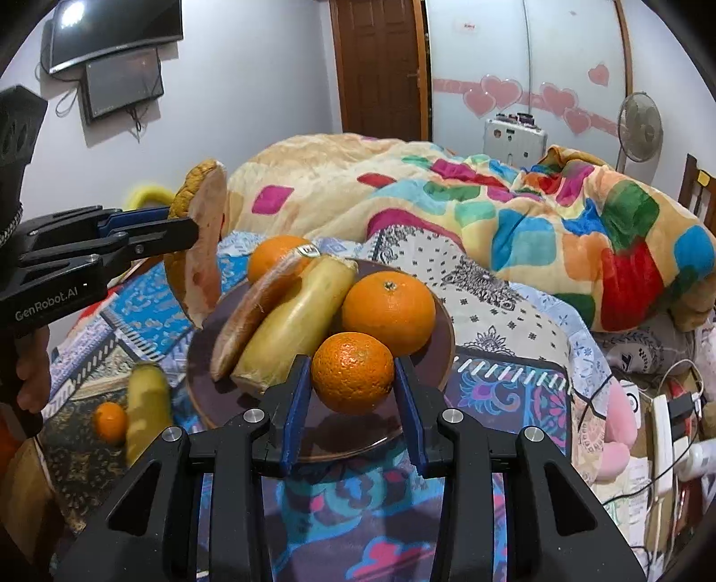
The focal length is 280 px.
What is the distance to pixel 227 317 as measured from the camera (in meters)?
0.222

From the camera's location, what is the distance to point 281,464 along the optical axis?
0.064 meters

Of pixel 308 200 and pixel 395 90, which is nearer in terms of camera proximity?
pixel 308 200

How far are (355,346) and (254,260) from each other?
0.142m

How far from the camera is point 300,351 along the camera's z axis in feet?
0.511

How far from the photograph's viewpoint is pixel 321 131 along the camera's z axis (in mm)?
2267

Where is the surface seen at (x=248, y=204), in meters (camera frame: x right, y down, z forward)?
(-0.238, -0.217, 0.594)

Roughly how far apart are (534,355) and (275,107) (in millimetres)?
2156

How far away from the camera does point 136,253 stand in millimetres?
105

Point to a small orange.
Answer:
(110, 421)

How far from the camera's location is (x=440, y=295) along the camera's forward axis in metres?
0.231

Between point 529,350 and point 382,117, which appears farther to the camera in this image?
point 382,117

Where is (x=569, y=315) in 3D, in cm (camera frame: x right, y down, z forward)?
(32.6, 2.7, 31.4)

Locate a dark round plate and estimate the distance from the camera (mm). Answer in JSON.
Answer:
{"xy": [441, 358], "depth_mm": 165}

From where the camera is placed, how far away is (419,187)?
50.0 cm

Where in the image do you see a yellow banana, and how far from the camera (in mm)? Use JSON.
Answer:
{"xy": [296, 323], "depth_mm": 161}

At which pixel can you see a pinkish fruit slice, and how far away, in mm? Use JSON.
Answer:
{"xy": [246, 318], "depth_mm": 166}

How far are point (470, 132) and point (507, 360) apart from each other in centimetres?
189.6

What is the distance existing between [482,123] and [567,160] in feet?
3.631

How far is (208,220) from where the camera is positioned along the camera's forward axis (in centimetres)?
15.0

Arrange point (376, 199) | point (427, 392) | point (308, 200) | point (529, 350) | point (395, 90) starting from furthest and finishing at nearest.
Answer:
point (395, 90) > point (308, 200) > point (376, 199) > point (529, 350) > point (427, 392)
